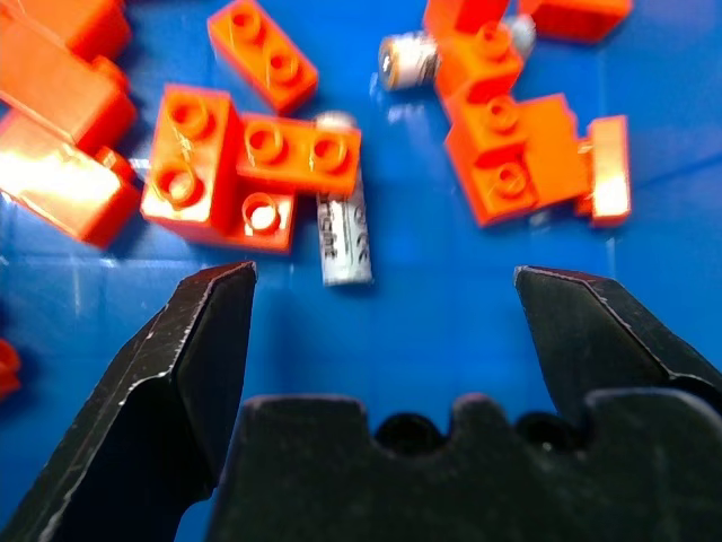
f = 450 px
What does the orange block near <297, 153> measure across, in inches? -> 0.7
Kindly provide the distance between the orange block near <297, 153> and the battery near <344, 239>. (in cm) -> 2.4
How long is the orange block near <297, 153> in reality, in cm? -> 2.7
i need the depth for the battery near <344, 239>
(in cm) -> 11.4
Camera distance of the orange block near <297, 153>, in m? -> 0.109
